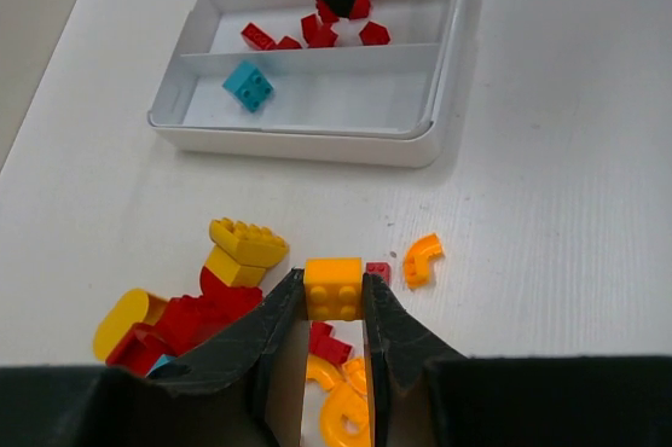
the yellow brick @ (331, 280) est. width	15 mm.
farthest of the white tray @ (355, 103) and the yellow brick @ (331, 280)	The white tray.
